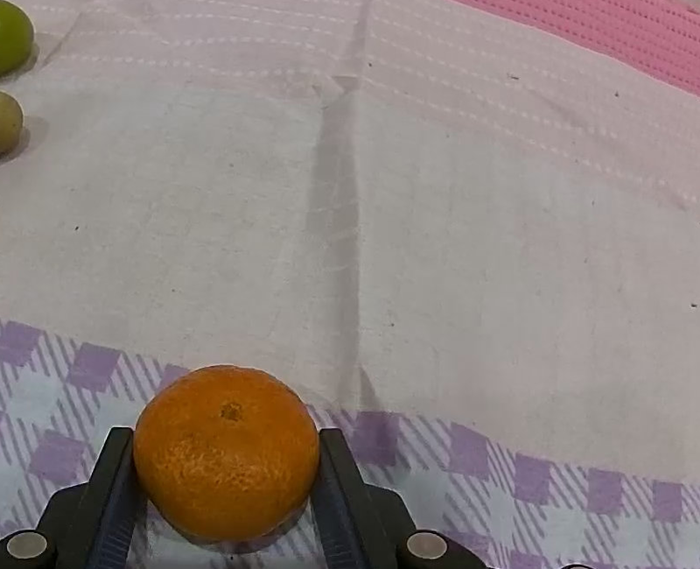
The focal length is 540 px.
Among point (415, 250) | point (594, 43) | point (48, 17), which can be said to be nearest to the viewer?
point (415, 250)

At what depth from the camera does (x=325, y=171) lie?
0.589 feet

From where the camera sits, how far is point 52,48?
0.670 ft

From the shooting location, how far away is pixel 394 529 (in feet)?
0.29

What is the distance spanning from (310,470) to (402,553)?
0.03 meters

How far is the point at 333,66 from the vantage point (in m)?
0.21

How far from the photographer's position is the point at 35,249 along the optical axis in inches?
5.72

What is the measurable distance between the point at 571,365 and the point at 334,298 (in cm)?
7.7

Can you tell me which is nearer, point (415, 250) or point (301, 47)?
point (415, 250)

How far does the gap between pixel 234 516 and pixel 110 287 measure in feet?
0.26

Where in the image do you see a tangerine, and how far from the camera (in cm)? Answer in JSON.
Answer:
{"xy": [227, 453], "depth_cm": 9.6}

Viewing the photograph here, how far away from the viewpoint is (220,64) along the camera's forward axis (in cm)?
20.7

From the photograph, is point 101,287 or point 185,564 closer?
point 185,564

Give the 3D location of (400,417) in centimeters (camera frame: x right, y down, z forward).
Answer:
(1.4, 3.3, 13.5)

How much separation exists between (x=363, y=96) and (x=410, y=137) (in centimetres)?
2.7

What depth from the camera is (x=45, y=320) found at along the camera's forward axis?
13.3 centimetres

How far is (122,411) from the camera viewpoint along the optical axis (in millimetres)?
124

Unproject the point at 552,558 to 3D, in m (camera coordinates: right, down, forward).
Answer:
(0.058, 0.069, 0.123)
